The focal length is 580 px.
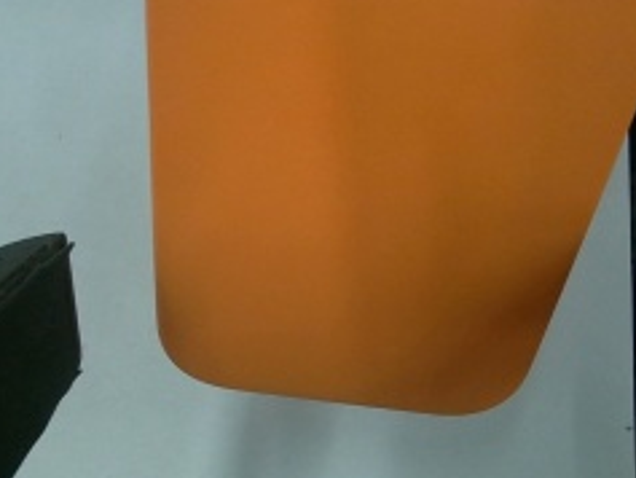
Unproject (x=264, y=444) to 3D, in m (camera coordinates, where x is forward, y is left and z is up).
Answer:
(0.171, 0.016, -0.060)

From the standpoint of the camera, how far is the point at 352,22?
0.081m

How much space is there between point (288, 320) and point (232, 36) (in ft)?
0.172

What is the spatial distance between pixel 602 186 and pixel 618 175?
121 mm

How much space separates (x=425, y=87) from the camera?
0.085 m

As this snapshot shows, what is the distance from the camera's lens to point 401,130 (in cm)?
8.9

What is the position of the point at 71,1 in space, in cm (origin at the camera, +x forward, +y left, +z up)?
(22.2, 9.7, 9.3)

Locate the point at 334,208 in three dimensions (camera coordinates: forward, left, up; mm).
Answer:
(96, -3, 5)

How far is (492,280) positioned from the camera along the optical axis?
0.102 m

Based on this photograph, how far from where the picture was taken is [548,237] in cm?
9.7

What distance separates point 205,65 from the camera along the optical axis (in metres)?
0.085

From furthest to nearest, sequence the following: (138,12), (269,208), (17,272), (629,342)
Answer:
(138,12)
(629,342)
(269,208)
(17,272)

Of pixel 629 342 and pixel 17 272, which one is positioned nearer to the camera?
pixel 17 272

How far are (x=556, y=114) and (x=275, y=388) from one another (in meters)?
0.073

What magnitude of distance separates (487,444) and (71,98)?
18.1 centimetres

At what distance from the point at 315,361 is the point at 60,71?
0.530 ft

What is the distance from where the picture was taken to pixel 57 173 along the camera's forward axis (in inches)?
7.81

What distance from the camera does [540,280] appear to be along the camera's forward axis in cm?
10.2

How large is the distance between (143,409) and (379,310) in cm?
10.0

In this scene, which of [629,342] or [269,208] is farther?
[629,342]

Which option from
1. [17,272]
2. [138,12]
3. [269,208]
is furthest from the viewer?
[138,12]

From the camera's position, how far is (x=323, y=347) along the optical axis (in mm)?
112
